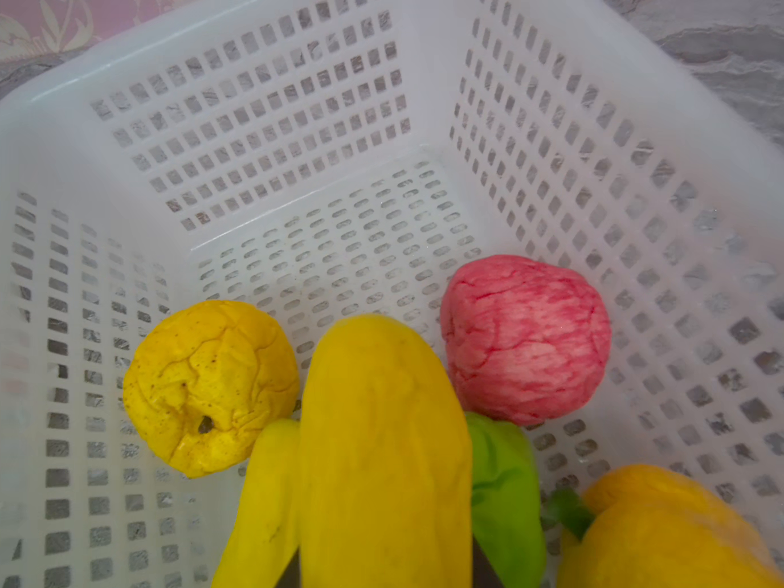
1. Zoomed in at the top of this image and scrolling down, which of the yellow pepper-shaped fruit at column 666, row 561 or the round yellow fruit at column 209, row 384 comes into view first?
the round yellow fruit
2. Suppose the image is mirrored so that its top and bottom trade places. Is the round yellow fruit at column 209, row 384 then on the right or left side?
left
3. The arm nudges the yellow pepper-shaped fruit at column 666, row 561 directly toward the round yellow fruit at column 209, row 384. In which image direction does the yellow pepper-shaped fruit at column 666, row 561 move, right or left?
left
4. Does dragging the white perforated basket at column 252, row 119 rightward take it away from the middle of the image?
no
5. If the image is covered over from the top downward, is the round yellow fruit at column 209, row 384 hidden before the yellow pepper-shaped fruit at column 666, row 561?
yes
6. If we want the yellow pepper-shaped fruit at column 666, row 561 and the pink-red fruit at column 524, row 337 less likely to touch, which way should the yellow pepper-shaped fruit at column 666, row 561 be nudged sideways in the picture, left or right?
right
